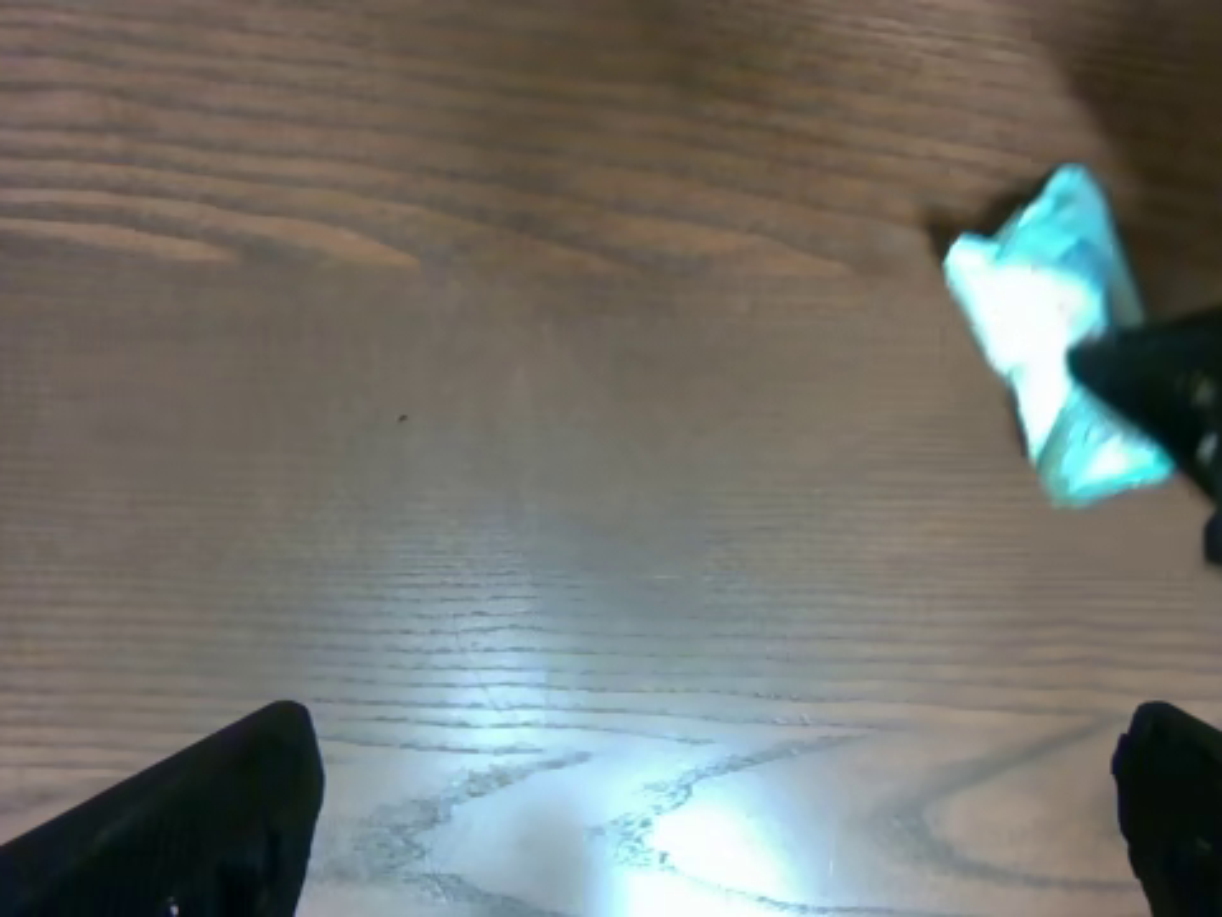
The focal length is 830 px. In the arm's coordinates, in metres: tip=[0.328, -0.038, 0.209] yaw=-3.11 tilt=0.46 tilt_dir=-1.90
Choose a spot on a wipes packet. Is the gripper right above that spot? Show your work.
Wipes packet: pixel (1042, 284)
Spot straight below the gripper: (609, 533)
Offset right in the image ~ 0.161 m
Offset up in the image ~ 0.095 m
Image right, in the arm's axes = (cos(yaw), sin(yaw)) = (cos(-3.11), sin(-3.11)) = (-1.000, -0.032)
Image up, in the arm's axes = (-sin(yaw), cos(yaw)) = (0.032, -1.000)
Move = offset right * image right + offset up * image up = 0.161 * (-1.000, -0.032) + 0.095 * (0.032, -1.000) = (-0.158, -0.100) m
Target = tip + move = (0.328, -0.038) + (-0.158, -0.100) = (0.170, -0.138) m
Distance to move = sqrt((-0.158)**2 + (-0.100)**2) = 0.187 m
Lined up (within 0.02 m)? 0.187 >= 0.02, so no
